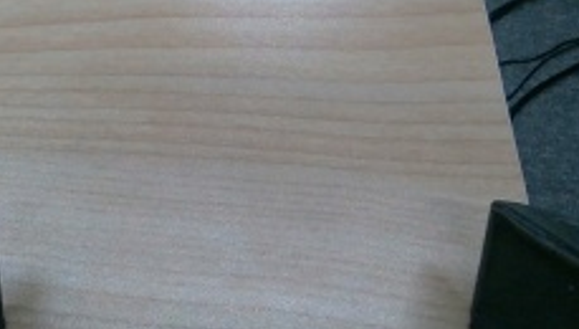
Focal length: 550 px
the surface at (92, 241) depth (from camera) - 0.101 m
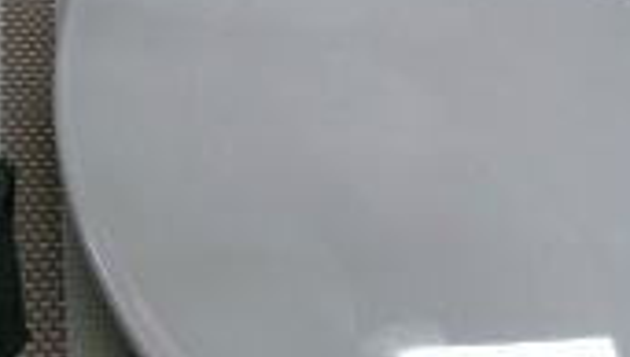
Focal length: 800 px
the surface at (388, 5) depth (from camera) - 0.211 m
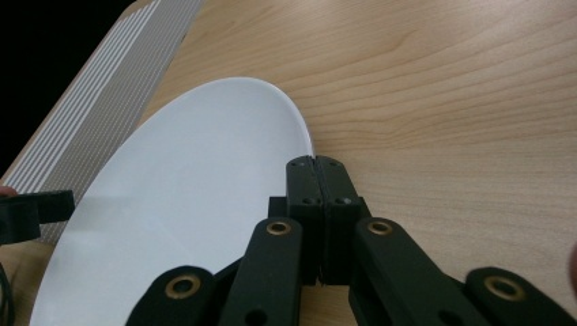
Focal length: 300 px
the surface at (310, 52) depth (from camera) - 0.222 m
